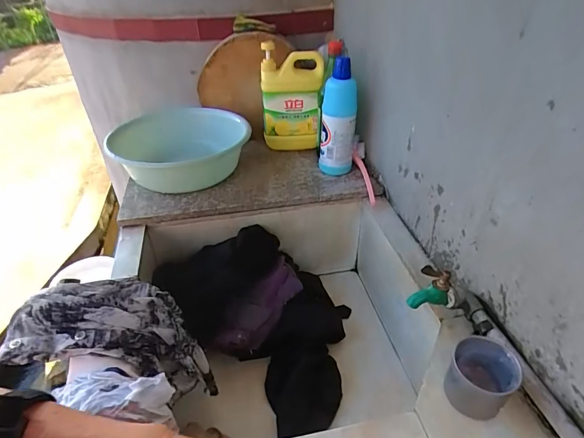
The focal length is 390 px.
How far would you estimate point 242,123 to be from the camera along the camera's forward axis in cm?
88.2

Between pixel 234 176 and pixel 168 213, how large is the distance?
17.9 centimetres

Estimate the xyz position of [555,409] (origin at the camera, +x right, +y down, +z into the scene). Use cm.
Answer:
(27.8, 20.1, 41.0)

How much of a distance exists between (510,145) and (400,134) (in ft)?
0.902

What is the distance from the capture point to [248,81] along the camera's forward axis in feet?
3.048

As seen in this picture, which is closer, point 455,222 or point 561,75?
point 561,75

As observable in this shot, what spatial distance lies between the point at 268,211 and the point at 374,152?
0.264 metres

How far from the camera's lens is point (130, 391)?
44.3 centimetres

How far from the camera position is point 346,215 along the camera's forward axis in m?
0.838

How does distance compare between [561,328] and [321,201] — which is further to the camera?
[321,201]

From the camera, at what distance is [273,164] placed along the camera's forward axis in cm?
92.2

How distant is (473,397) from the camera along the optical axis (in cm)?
42.3

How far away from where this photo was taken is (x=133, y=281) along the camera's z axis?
0.560 meters

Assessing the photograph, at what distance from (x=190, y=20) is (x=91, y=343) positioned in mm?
795

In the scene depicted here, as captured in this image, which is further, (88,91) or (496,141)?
(88,91)

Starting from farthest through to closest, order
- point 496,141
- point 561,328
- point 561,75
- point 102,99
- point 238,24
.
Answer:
point 102,99 > point 238,24 > point 496,141 > point 561,328 > point 561,75

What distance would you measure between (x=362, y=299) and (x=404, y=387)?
0.927ft

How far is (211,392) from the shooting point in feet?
2.033

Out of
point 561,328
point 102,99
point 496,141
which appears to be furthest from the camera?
point 102,99

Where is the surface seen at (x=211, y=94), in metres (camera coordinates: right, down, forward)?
(-0.212, -0.327, 1.022)

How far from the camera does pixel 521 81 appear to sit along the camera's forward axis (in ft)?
1.371

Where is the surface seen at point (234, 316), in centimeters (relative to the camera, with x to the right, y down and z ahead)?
(-10.3, 17.4, 69.3)

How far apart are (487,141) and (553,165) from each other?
106mm
